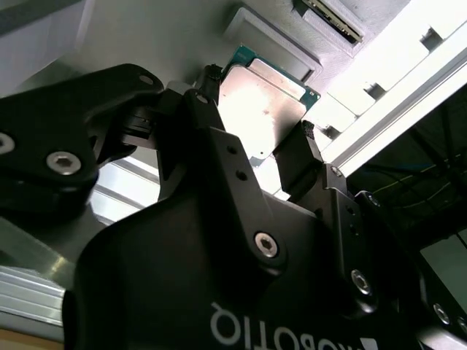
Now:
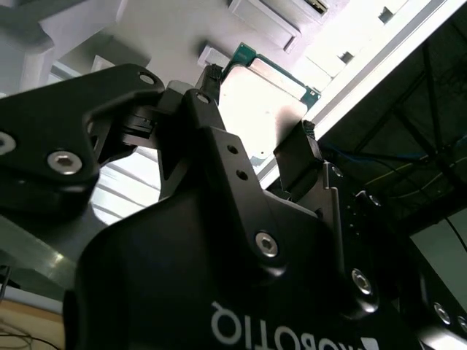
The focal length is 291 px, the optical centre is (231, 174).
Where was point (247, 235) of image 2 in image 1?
on the gripper
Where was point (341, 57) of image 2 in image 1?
[369, 92]
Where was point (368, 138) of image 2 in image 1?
hidden
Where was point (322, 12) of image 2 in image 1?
[354, 41]
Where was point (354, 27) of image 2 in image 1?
[389, 55]
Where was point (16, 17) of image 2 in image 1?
out of view
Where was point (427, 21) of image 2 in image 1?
out of view
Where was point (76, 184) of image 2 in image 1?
on the gripper
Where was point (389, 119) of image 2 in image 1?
hidden
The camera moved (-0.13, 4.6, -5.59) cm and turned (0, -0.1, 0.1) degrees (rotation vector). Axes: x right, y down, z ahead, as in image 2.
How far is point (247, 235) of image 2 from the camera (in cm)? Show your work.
Same point in image 1: it moves with the camera, so can't triangulate
Estimated depth ≈ 6.8 cm
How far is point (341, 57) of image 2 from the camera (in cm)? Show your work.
Same point in image 1: (369, 92)
Lens distortion: small
Corrected for the turn = (369, 92) rotated by (0, 0.1, -0.1) degrees = (369, 92)
Parallax in y = 92 - 57 = 35 px
Pixels from centre = 92 - 174 = -82 px
Depth = (focal length × move down - pixels from centre × move ahead) / parallax = (291 × 4.6 - (-82) × (-5.59)) / 35 = (1338.6 - 458.38) / 35 = 880.22 / 35 = 25.1 cm
